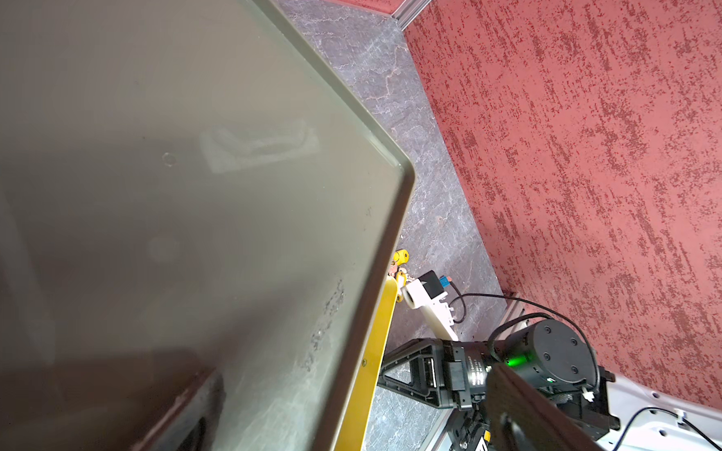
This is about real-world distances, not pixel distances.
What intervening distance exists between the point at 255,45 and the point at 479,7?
0.665 m

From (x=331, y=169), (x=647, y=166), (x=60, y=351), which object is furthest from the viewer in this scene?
(x=647, y=166)

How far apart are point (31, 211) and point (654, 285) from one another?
0.830 metres

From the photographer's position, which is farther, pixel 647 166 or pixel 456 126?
pixel 456 126

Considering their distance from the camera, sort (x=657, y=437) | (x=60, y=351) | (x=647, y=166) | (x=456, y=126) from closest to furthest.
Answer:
(x=60, y=351) < (x=657, y=437) < (x=647, y=166) < (x=456, y=126)

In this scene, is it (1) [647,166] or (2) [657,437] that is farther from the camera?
(1) [647,166]

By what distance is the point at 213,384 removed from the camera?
0.088 metres

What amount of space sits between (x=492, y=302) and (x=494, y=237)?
0.538 feet

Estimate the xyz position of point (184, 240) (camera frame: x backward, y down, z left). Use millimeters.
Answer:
(-102, 5, 67)

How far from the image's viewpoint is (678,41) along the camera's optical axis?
449 millimetres

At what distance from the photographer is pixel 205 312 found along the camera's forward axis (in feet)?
0.333

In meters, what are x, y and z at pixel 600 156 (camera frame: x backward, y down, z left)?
(-0.551, -0.125, -0.465)

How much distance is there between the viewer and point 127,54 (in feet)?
0.335

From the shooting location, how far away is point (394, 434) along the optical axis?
0.395 meters

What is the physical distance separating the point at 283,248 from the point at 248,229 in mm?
18

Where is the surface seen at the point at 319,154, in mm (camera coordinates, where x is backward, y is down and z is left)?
(-151, -37, 23)

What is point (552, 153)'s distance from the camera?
1.963ft

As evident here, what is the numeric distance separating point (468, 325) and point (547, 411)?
0.542 m

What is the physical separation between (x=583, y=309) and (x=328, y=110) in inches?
29.92

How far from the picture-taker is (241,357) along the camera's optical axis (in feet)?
0.347

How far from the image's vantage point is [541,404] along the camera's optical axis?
7.6 centimetres

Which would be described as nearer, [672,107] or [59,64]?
[59,64]

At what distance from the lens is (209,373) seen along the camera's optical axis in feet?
0.285
